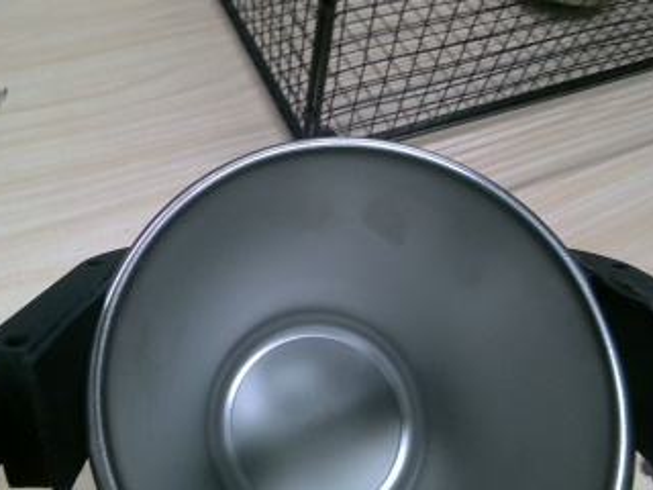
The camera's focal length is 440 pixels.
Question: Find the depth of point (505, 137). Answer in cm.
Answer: Around 25.5 centimetres.

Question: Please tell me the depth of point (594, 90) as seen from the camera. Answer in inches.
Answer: It's about 11.2 inches away.

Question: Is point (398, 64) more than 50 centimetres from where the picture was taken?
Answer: nope

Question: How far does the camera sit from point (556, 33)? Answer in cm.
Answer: Close to 30.7 centimetres.

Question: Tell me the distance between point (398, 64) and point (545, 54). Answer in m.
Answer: Roughly 0.101 metres.

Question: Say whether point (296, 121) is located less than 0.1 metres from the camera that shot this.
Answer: nope

